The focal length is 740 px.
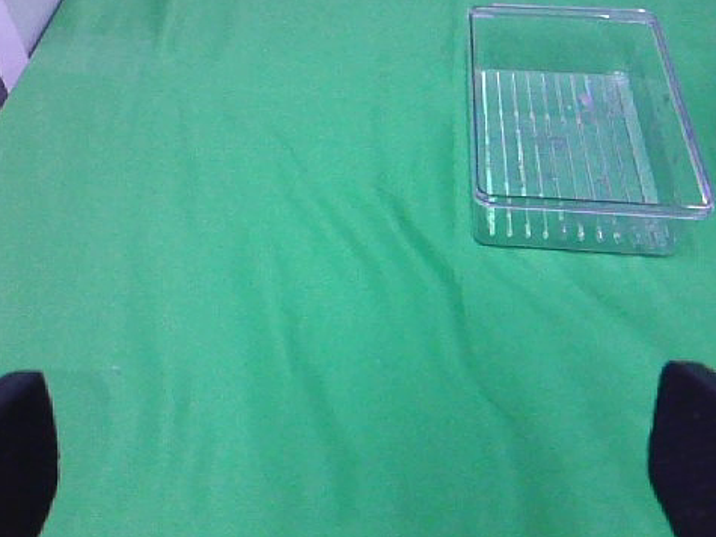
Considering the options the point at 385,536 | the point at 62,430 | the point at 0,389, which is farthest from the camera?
the point at 62,430

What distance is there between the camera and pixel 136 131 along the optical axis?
51.6 cm

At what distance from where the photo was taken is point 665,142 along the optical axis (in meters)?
0.48

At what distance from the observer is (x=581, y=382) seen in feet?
1.33

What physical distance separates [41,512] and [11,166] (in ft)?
1.42

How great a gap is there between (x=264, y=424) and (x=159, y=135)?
233 millimetres

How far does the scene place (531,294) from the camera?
1.434 feet

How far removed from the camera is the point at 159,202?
0.48 m

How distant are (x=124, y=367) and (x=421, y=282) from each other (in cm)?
17.3

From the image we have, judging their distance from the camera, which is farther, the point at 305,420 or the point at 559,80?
the point at 559,80

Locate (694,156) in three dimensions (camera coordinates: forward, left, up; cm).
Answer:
(44.2, -19.9, 6.7)

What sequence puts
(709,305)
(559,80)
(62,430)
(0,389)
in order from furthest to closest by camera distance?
(559,80) > (709,305) > (62,430) > (0,389)

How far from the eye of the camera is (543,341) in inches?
16.49

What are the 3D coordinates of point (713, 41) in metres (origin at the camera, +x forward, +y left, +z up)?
(0.585, -0.281, 0.179)

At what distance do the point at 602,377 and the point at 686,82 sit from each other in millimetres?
272

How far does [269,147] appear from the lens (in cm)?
50.8

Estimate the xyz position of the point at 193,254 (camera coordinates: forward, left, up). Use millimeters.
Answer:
(452, 100, 9)

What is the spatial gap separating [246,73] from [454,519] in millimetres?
354

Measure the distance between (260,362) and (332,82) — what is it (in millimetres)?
241

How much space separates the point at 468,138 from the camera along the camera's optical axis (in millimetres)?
516

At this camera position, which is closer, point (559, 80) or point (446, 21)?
point (559, 80)

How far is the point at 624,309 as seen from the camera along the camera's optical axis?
1.417 feet

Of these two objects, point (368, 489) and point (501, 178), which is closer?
point (368, 489)
